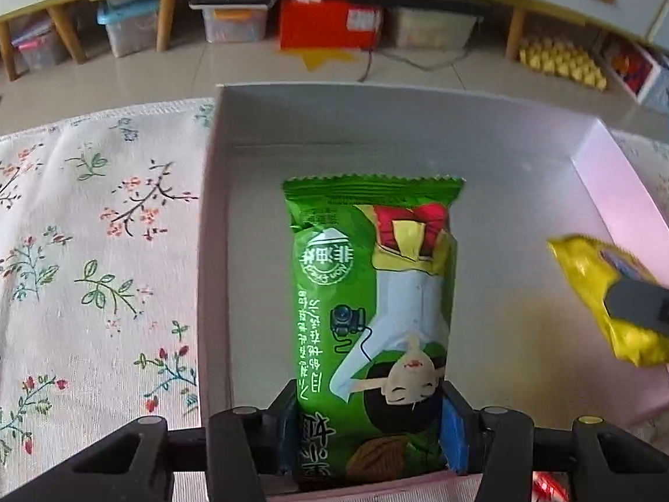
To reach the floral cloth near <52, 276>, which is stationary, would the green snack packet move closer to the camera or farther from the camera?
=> Farther.
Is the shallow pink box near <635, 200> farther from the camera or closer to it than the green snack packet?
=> Farther.
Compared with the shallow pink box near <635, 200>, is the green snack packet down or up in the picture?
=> Down.
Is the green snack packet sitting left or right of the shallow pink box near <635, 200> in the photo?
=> Left.
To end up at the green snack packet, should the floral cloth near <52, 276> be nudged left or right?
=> Right.
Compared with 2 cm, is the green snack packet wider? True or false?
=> True.
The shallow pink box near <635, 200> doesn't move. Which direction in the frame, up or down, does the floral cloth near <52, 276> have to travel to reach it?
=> Up.
